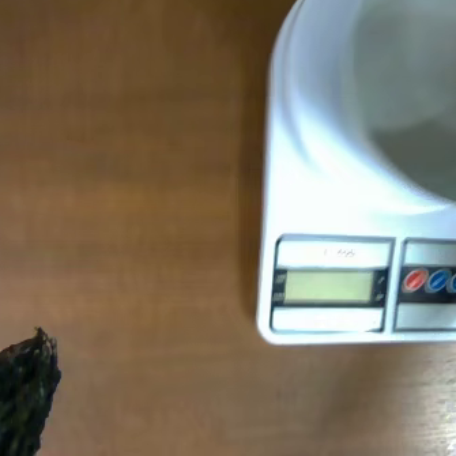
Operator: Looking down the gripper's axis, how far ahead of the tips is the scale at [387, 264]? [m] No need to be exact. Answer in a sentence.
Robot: The gripper's remaining advance to be level with the scale at [387, 264] is 0.14 m.
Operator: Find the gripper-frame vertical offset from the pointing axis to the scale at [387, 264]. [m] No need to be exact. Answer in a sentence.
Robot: The up/down move of the end effector in its own frame that lines it up with the scale at [387, 264] is 0.07 m down.
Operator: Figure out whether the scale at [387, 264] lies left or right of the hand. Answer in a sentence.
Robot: To center on the scale at [387, 264], the arm must translate right.
